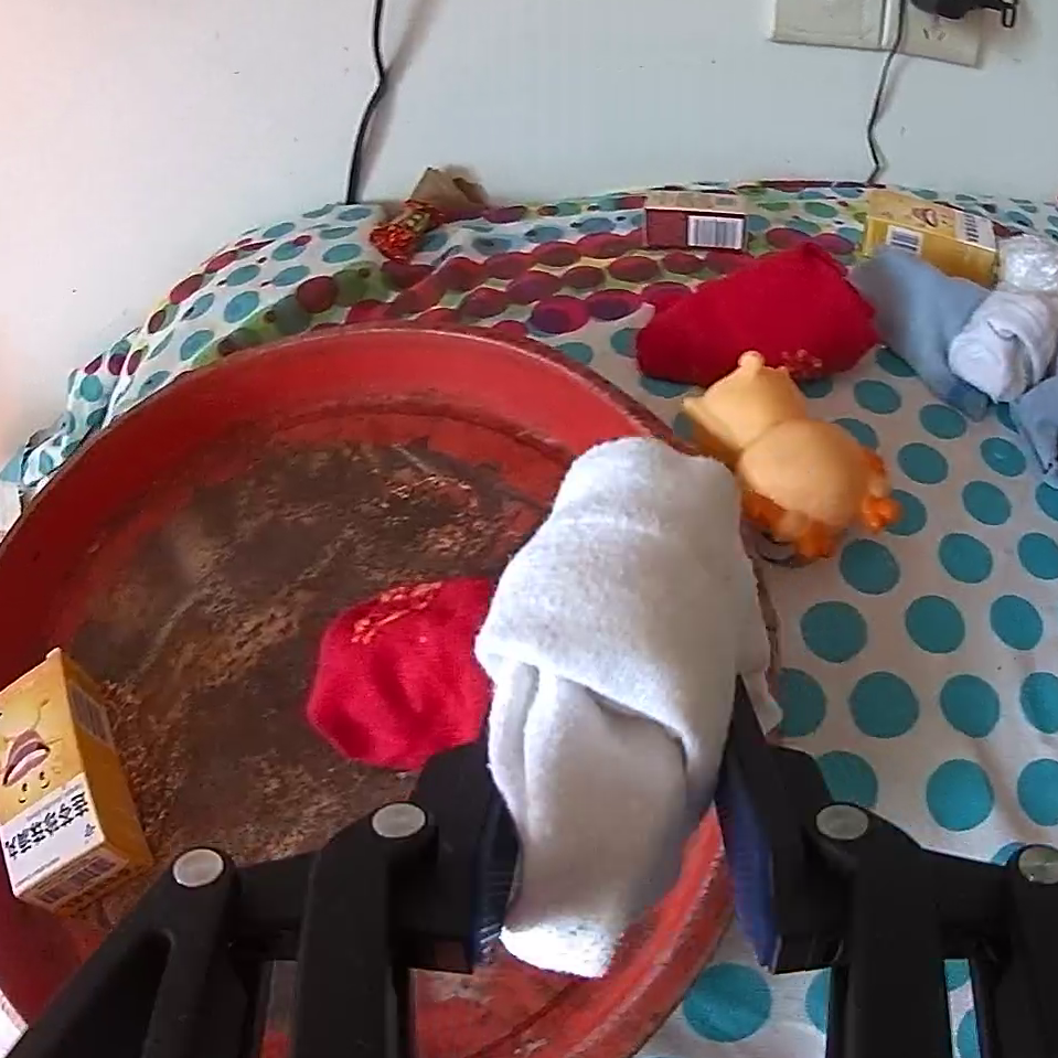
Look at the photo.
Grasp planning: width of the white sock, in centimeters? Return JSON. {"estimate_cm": 4.0}
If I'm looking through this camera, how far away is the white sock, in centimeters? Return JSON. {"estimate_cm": 9.4}
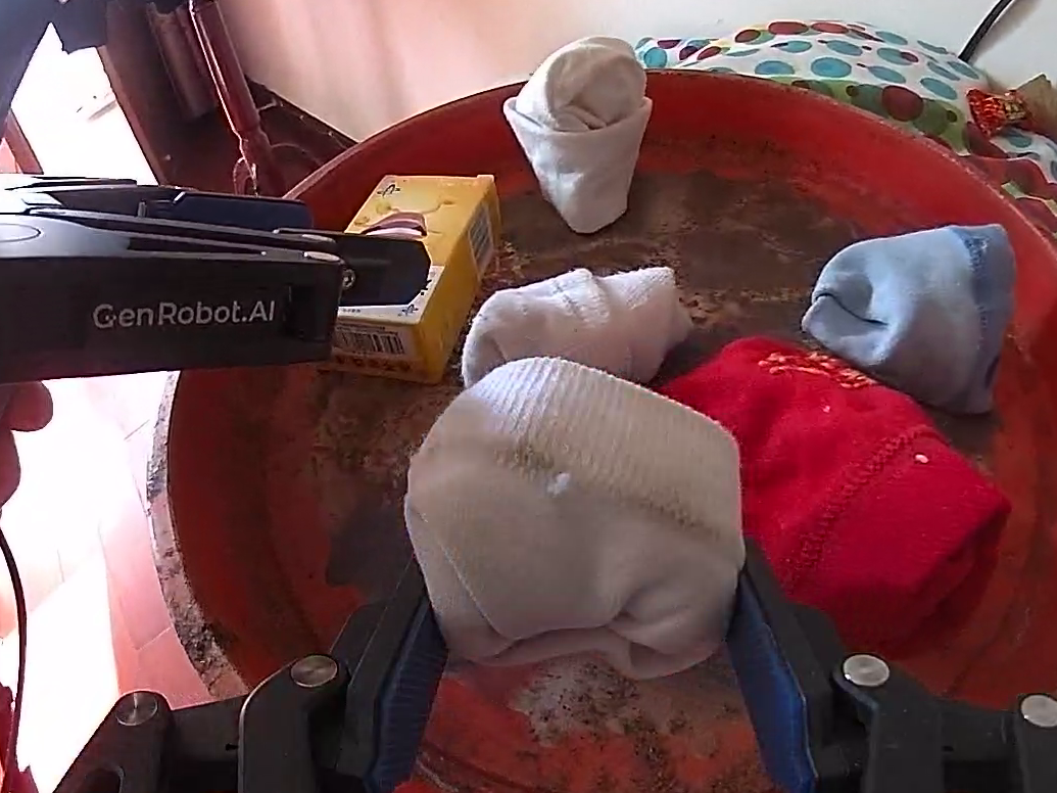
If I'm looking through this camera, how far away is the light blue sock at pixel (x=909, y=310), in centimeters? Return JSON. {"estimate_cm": 16.6}
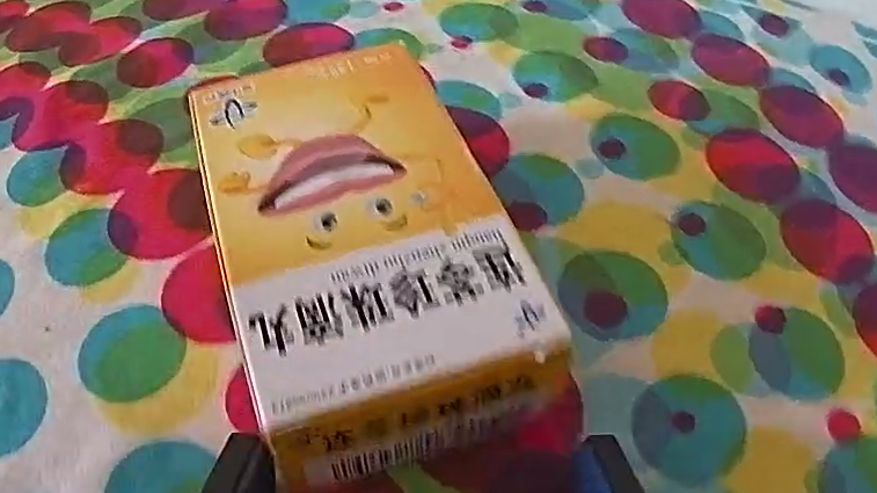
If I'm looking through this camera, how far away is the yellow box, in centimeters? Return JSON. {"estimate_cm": 11.7}
